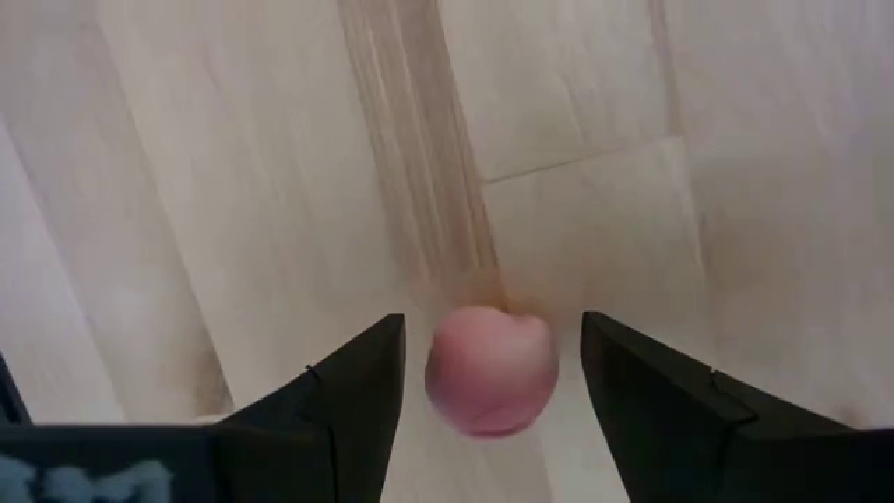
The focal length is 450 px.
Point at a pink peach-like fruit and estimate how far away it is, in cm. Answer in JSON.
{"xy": [489, 369], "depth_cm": 9.5}
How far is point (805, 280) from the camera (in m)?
0.10
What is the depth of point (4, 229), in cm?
15.1
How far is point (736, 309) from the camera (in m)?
0.11
